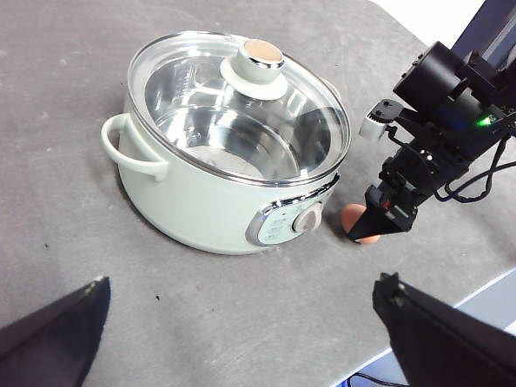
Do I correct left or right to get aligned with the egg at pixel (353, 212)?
Right

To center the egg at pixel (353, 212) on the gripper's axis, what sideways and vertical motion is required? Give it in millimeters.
140 mm to the right / 111 mm down

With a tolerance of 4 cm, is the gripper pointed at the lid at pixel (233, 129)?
Yes

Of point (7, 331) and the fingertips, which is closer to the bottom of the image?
Point (7, 331)

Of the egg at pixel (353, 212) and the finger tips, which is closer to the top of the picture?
The egg at pixel (353, 212)

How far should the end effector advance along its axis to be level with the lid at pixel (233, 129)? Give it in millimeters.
414 mm

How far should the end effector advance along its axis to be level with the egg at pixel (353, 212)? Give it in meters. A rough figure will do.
0.36 m

